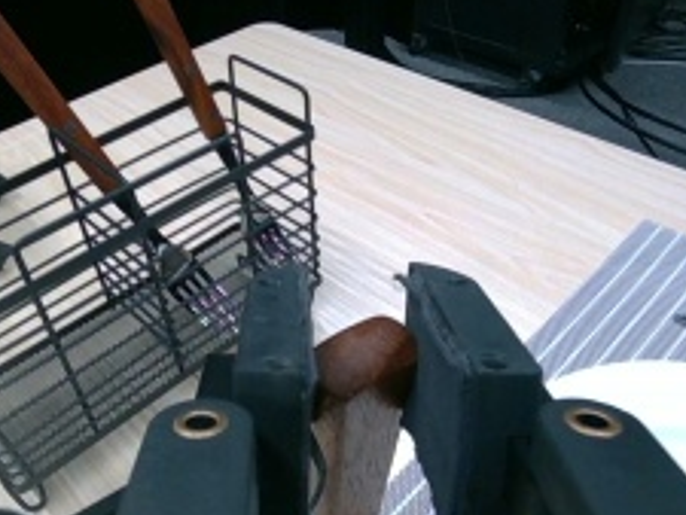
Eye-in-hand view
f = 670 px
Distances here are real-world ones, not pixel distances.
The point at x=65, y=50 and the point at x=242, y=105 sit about 0.788m from each other.
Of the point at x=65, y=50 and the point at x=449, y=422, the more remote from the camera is the point at x=65, y=50.
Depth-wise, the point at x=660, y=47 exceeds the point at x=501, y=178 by 1.533m.
